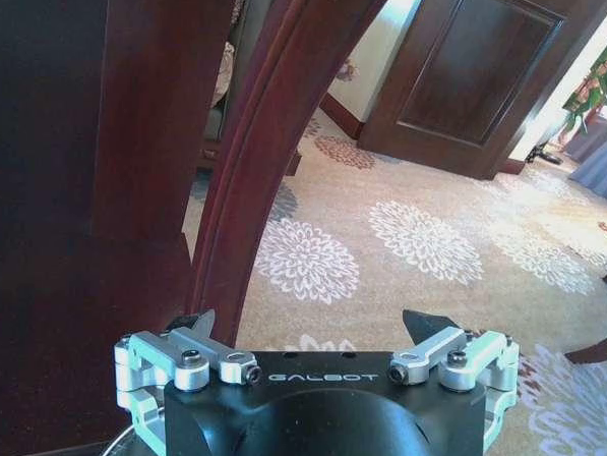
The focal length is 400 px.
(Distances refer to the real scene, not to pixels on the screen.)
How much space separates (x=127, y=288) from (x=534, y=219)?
1.986m

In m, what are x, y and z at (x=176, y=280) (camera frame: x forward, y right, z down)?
(0.752, -0.242, 0.100)

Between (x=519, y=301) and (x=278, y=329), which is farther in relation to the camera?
(x=519, y=301)

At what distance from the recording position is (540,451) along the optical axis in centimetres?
84.7

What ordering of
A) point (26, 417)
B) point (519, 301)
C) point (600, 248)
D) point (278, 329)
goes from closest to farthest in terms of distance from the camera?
point (26, 417)
point (278, 329)
point (519, 301)
point (600, 248)

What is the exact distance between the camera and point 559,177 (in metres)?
2.925

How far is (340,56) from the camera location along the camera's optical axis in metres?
0.330

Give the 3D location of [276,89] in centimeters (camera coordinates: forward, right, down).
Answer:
(34.2, -2.4, -12.0)

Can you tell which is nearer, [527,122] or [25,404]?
[25,404]

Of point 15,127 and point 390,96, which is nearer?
point 15,127

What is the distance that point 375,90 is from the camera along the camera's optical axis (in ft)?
6.159

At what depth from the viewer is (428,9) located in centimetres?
163.3

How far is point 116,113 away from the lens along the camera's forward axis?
0.650m

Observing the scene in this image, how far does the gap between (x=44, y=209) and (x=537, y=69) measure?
2093mm

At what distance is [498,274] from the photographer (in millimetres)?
1409

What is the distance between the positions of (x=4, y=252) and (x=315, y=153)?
1252mm

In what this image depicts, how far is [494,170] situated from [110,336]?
84.88 inches

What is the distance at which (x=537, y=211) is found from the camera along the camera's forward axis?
214.2 cm

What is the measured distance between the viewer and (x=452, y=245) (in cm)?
145.6

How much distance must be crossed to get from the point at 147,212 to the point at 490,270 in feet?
3.841

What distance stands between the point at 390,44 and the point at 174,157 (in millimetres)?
1430

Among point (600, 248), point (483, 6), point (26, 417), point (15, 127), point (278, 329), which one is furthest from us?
point (600, 248)

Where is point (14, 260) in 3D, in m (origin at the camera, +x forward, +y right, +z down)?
(0.646, -0.484, 0.054)
